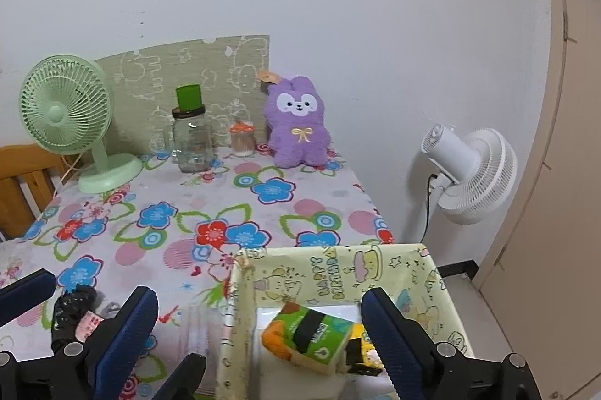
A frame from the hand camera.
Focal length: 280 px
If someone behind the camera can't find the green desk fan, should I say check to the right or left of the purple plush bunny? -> Left.
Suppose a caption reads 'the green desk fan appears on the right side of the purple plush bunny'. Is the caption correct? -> No.
